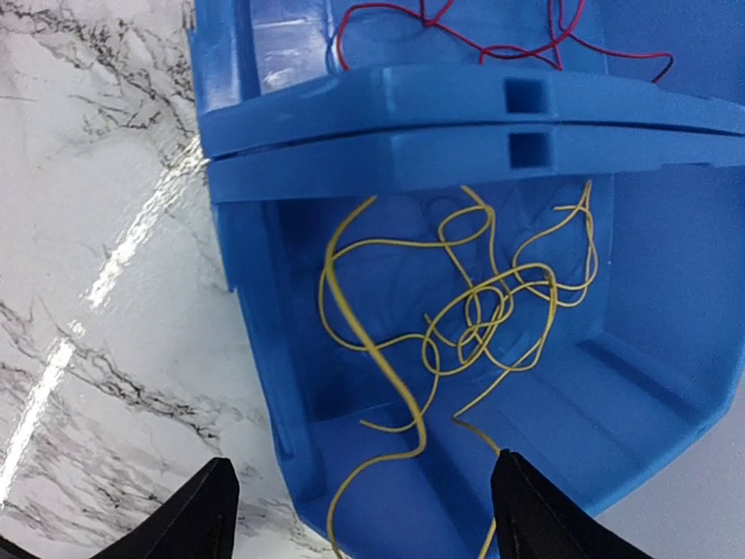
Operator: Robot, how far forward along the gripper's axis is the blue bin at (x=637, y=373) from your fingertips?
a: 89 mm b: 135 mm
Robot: a
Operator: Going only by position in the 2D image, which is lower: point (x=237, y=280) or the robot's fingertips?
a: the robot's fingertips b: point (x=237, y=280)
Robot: a
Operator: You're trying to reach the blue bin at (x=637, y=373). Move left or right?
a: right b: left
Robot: a
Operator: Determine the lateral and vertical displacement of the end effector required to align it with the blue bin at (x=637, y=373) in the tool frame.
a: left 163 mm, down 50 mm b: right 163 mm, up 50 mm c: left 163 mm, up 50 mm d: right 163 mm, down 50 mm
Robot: d
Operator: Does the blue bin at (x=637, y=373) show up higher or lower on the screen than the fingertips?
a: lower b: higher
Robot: b
